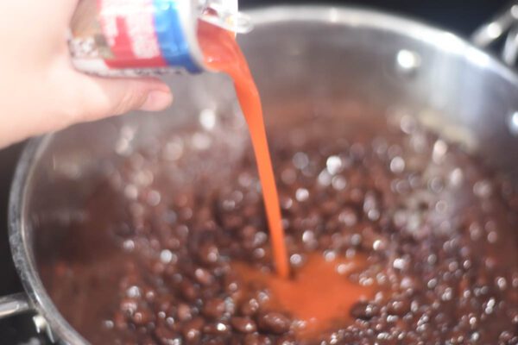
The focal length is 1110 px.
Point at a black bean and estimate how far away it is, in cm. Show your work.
Pixel: (274, 323)
Edges: (257, 321), (290, 325)
Apparent size = sqrt((290 - 257)**2 + (325 - 321)**2) = 33 px
True size ~ 1.4 cm
Distance = focal length * true size / apparent size = 1110 * 1.4 / 33 = 47.1 cm
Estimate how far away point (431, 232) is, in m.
0.514
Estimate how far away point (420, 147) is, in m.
0.558
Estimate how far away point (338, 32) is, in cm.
54.7
